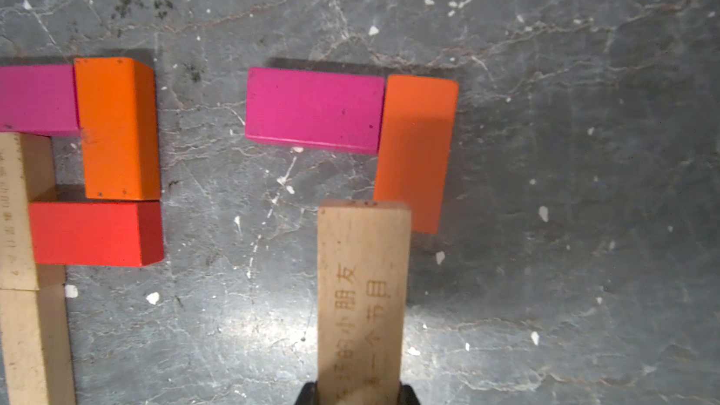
What's the overall length of the loose magenta brick at (315, 109)? No need to be exact.
=> 60 mm, roughly.
Estimate depth: the loose magenta brick at (315, 109). No need to be exact.
=> 128 mm.
How far back from the lens is the tan brick at (362, 285)? No need to be exact.
=> Close to 82 mm.
